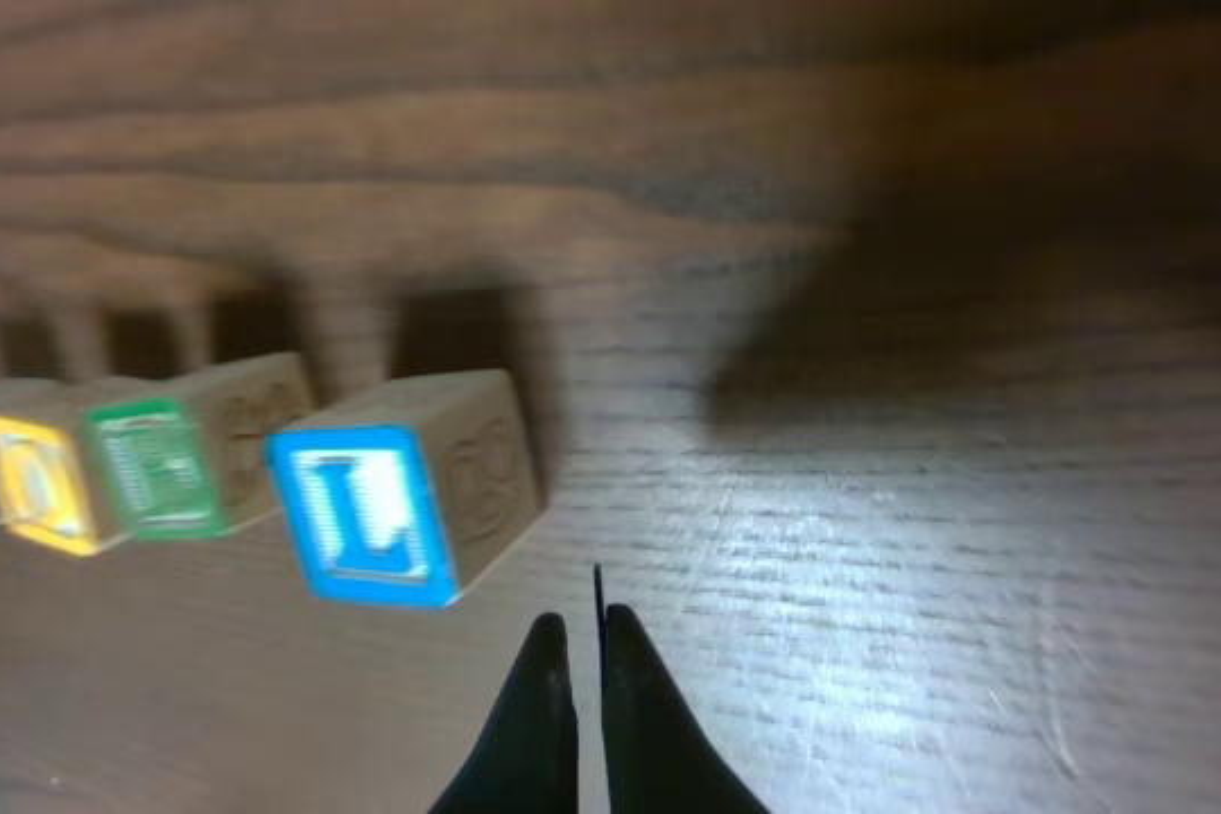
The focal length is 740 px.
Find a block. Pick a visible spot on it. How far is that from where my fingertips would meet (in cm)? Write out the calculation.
Where the fingertips would meet: at (563, 673), depth: about 9.5 cm
Block: at (403, 466), depth: about 10.8 cm
Forward = object depth - fingertip depth = 10.8 - 9.5 = 1.3 cm
Right of the fingertips: about -2.4 cm
Down from the fingertips: about -2.6 cm
Total distance = sqrt(forward^2 + right^2 + down^2) = sqrt(1.3^2 + (-2.4)^2 + (-2.6)^2) = 3.8 cm
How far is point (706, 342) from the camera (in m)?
0.11
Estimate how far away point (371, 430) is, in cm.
10.9
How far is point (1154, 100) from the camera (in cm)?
8.3
